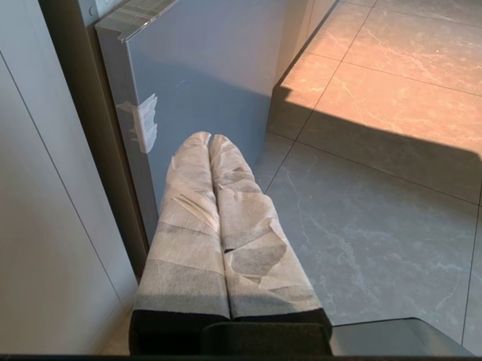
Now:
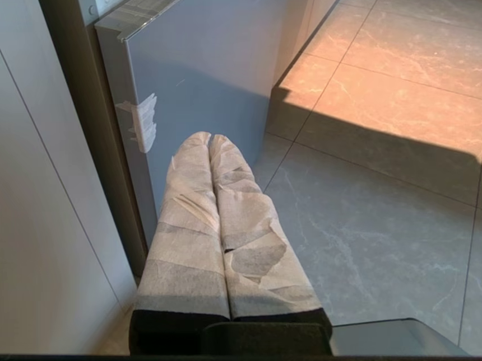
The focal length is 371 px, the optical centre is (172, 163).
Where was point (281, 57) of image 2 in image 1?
[282, 56]
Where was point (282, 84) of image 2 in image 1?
[284, 83]
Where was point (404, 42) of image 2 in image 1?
[406, 40]
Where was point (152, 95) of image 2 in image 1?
[153, 95]
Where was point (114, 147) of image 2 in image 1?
[115, 148]
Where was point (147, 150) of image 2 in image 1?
[148, 150]
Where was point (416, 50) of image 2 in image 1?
[417, 48]
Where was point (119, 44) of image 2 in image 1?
[119, 45]
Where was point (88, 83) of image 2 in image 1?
[88, 83]
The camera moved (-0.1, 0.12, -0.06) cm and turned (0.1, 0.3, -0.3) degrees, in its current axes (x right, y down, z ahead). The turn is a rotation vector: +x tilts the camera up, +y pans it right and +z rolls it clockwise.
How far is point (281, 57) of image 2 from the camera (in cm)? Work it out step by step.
Match in image 1: (282, 56)
Lens distortion: small
Corrected for the turn = (282, 56) rotated by (-0.1, -0.3, 0.3) degrees = (280, 57)
Parallax in x = 280 - 281 = -1 px, too small to triangulate
Estimated depth ≈ 138.2 cm
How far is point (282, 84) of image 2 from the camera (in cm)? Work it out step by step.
Match in image 1: (284, 83)
Lens distortion: small
Corrected for the turn = (284, 83) rotated by (-0.1, -0.3, 0.3) degrees = (282, 84)
Parallax in x = 282 - 282 = 0 px, too small to triangulate
Estimated depth ≈ 160.4 cm
